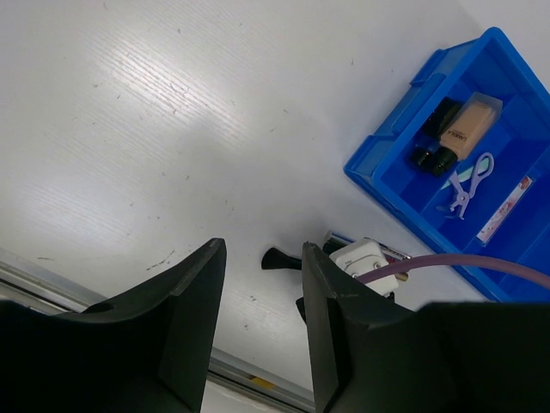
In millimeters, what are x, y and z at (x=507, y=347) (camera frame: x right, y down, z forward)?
(21, 13, 31)

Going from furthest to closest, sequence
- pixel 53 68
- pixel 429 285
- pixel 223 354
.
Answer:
pixel 429 285 → pixel 223 354 → pixel 53 68

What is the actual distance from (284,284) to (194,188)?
0.167 m

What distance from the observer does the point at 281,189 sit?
16.05 inches

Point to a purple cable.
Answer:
(447, 262)

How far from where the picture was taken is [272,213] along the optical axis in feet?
1.354

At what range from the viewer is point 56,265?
37.4 centimetres

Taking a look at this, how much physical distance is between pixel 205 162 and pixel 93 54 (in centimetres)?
15.2

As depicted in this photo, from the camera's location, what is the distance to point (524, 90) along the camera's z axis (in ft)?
1.199

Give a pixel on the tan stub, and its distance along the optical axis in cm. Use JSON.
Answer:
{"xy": [466, 127], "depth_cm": 36.2}

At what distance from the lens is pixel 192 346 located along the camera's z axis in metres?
0.097

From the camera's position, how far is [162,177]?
0.375 metres

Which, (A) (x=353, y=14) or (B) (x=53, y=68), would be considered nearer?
(B) (x=53, y=68)

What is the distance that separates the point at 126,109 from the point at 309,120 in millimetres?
201

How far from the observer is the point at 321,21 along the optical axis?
1.219ft

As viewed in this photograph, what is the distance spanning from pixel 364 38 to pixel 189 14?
7.71 inches

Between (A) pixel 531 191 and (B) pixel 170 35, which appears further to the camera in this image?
(A) pixel 531 191

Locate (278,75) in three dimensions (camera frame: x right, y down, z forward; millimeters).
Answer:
(4, -150, 376)

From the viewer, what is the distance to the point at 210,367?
1.468 ft

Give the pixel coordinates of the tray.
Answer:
(387, 172)
